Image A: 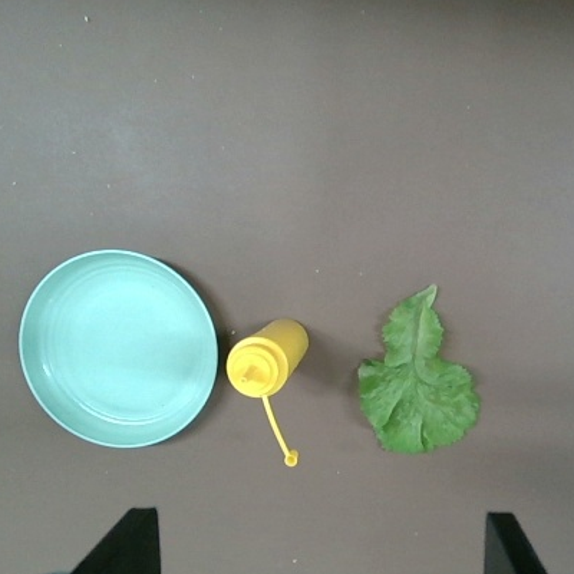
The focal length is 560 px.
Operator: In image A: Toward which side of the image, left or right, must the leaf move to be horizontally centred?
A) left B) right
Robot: A)
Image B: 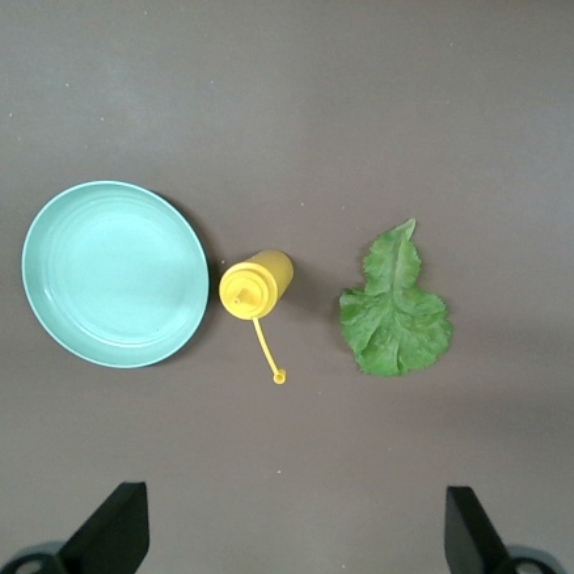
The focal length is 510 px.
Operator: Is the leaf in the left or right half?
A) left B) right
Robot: B)
